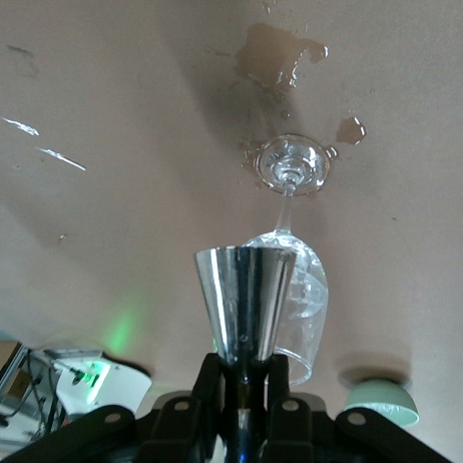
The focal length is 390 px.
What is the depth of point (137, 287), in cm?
58.1
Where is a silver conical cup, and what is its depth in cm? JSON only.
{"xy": [245, 280], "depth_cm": 13.9}
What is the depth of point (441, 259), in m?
0.435
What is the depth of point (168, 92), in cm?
32.2
